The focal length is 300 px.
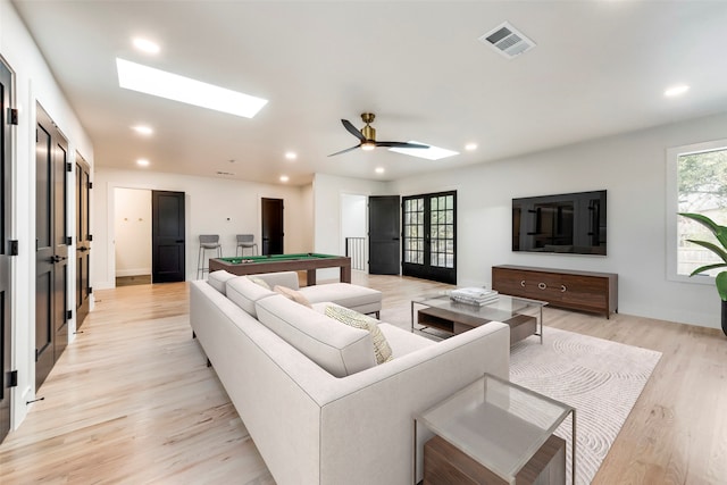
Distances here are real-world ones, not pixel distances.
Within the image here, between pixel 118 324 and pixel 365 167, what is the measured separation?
4.93 metres

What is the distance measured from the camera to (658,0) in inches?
72.1

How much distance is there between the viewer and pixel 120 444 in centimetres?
170

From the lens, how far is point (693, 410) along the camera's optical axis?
2.01m

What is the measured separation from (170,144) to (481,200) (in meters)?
5.73

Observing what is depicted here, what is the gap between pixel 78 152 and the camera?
145 inches

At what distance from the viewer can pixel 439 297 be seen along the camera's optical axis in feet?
12.3

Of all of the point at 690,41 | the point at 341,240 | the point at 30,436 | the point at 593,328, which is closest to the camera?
the point at 30,436

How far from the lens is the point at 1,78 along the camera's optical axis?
1.73 m

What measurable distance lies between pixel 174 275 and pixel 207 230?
130cm

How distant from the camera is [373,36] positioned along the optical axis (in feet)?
7.06

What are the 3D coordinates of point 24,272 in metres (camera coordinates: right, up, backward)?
(-2.25, -0.20, -1.98)

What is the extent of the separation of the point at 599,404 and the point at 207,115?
463cm

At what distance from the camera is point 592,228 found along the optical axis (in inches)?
182

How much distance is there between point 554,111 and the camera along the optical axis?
11.4 feet

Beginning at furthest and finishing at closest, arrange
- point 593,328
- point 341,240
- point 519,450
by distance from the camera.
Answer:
point 341,240, point 593,328, point 519,450

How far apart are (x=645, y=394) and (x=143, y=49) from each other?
15.1 ft

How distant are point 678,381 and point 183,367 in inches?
162

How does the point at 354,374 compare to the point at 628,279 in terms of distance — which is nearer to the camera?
the point at 354,374

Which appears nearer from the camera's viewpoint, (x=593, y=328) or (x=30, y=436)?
(x=30, y=436)

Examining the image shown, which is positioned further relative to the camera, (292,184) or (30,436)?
(292,184)

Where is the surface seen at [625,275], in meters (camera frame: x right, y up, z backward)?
(3.78, -0.48, -4.32)

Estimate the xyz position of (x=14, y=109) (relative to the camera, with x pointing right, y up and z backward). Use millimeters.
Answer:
(-2164, 823, -1854)
